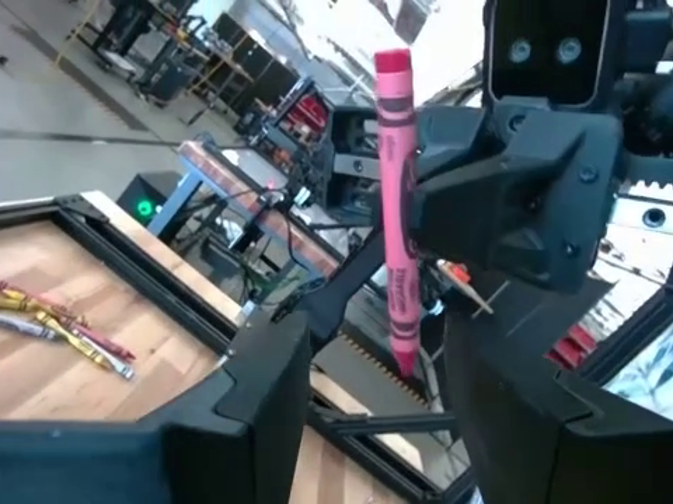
the depth at the red crayon located at (x=396, y=210)? Give it in m. No need to be exact. Number only.

0.1

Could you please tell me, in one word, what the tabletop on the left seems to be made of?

Wood

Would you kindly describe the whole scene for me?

A black robotic gripper holds up a pink crayon in the middle of the view, with the dark fingers of another gripper along the bottom edge. On the left, several more crayons lie in a loose pile on a light wooden surface with a black frame. The background looks like a workshop or lab, with a grey floor, benches and assorted equipment.

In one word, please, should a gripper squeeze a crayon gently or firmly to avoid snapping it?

Gently

